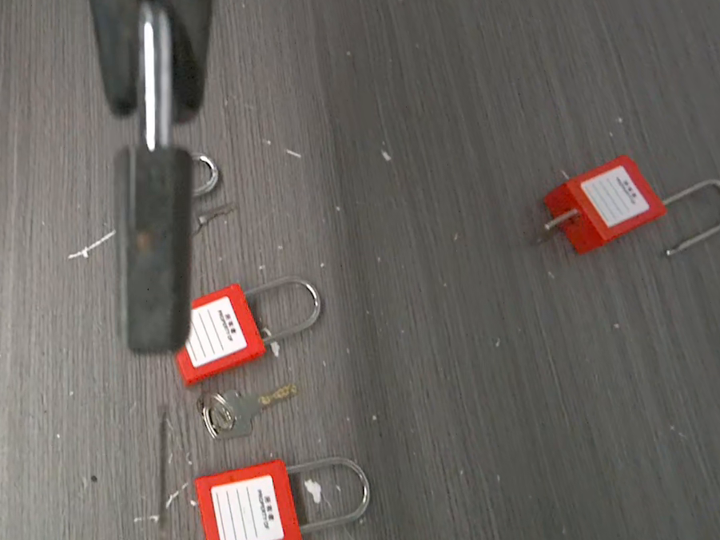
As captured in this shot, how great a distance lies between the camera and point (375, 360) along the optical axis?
320mm

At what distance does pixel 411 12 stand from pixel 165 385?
0.290 m

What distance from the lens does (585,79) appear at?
1.414 ft

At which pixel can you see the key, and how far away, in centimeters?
(161,475), 26.0 centimeters

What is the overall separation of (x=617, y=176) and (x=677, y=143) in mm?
75

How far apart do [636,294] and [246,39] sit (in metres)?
0.275

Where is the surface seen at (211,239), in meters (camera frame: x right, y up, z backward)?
(-0.086, 0.017, -0.309)

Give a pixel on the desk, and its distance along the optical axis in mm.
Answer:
[594,475], 342 mm

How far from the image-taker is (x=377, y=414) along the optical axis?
311mm

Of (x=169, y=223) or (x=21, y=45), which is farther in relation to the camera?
(x=21, y=45)

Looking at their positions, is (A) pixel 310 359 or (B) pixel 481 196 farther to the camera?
(B) pixel 481 196

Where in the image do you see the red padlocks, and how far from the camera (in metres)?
(248, 513), 0.252 metres

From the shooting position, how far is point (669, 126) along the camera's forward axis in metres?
0.438

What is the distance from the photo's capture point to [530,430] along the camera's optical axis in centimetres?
33.8

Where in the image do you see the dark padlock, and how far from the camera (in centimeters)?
[153, 252], 7.2 centimeters

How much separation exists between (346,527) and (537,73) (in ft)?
0.987

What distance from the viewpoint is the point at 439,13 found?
0.414 m

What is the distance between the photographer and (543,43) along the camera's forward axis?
0.431 m

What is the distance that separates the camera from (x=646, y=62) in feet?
1.480

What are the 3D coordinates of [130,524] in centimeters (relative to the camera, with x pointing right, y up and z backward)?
(-11.2, -12.1, -24.7)

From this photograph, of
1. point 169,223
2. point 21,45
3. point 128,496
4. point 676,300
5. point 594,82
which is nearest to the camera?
point 169,223
